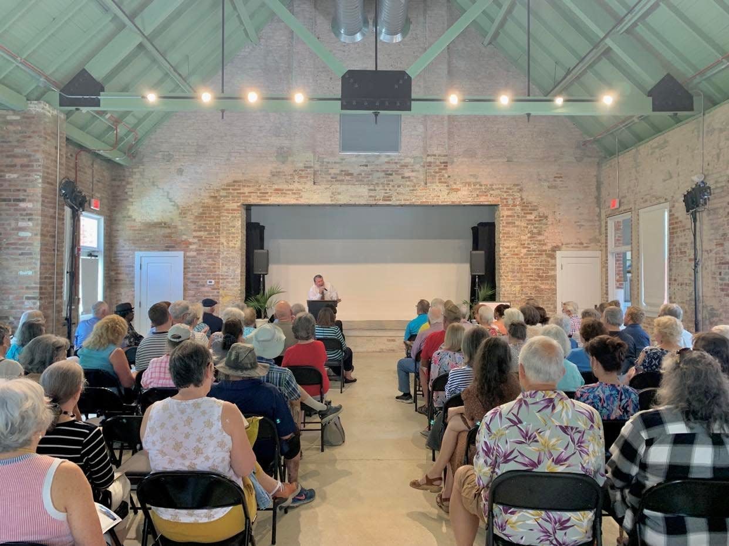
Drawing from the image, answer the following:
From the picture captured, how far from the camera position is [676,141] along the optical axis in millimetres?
8023

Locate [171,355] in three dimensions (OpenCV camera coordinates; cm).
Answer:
(-88, 38, 236)

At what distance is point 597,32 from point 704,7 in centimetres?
157

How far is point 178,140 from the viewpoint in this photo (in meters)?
10.3

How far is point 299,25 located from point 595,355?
6554 mm

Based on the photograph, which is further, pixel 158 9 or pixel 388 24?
pixel 388 24

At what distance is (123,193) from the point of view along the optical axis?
1023 centimetres

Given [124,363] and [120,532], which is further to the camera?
[124,363]

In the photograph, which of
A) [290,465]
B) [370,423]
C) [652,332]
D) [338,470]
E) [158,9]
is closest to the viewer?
[290,465]

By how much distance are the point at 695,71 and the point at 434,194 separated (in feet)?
15.3

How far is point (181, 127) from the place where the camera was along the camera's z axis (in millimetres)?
10289

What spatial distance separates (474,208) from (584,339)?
336 inches

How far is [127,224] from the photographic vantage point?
33.6 feet

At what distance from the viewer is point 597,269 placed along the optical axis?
10406 mm

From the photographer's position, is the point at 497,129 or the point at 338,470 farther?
the point at 497,129

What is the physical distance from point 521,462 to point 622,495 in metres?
0.49

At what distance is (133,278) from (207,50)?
456 cm

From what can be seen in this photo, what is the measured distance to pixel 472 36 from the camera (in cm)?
1031

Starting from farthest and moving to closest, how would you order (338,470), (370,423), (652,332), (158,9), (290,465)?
(652,332) > (158,9) > (370,423) > (338,470) > (290,465)

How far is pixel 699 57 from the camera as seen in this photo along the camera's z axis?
6727 millimetres

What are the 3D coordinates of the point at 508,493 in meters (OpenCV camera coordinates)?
(0.56, 0.86, 2.04)

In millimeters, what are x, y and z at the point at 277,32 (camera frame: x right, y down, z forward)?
(-1724, -4761, 10297)

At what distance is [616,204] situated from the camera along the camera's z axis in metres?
9.73
